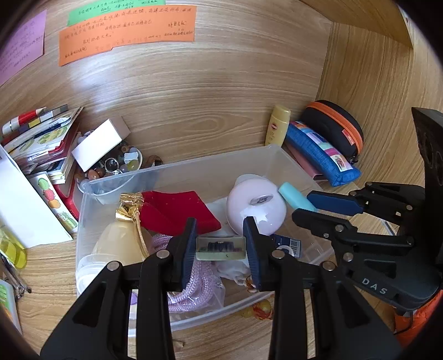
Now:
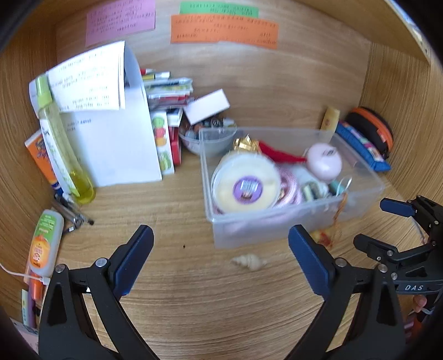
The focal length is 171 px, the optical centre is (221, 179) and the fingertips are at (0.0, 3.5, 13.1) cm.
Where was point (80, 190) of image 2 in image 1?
[13, 258]
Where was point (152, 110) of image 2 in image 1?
[32, 173]
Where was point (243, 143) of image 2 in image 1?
[119, 212]
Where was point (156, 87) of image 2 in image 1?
[35, 140]
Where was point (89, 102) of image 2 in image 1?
out of view
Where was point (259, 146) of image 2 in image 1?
[141, 213]
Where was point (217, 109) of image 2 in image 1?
[110, 146]
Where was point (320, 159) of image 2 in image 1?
[247, 209]
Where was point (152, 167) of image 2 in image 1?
[58, 230]
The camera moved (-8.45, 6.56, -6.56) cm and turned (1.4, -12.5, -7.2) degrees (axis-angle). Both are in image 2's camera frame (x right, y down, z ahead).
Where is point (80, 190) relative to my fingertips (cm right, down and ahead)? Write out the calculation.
In image 1: (13, 258)
Lens distortion: too large to triangulate
Depth by eye ≈ 20.3 cm
Right of the camera ≈ -22.4 cm
Down from the camera ≈ 1.8 cm
From the fingertips = (right, down, depth) - fingertips = (-22.4, 1.8, 20.3) - (0.0, 3.5, 13.1) = (-22.4, -1.7, 7.2) cm
If I closed now, would that point be between the fingertips? no
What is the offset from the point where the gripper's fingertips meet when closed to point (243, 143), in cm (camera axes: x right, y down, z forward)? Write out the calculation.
In image 1: (119, 212)
Lens distortion: too large to triangulate
Depth by eye ≈ 20.1 cm
Right of the camera = (x - centre x) · depth / focal length = (243 - 221) · 20.1 / 171 = 2.6 cm
Down from the camera = (y - centre y) · depth / focal length = (143 - 179) · 20.1 / 171 = -4.2 cm
From the fingertips = (right, down, depth) - fingertips = (2.6, -4.2, 20.1) - (0.0, 3.5, 13.1) = (2.6, -7.7, 7.0) cm
If I closed now, would that point be between the fingertips? no
